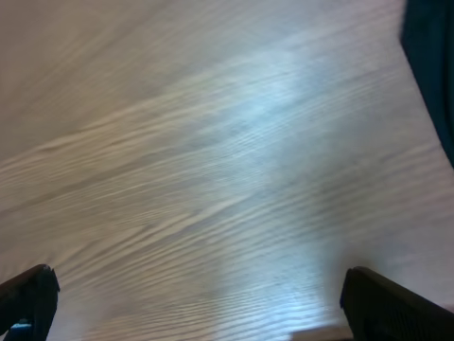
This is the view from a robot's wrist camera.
- end effector approach offset of the black garment at (453, 31): 10.0 in
- the black garment at (453, 31) lateral displacement relative to the gripper: right 9.7 in
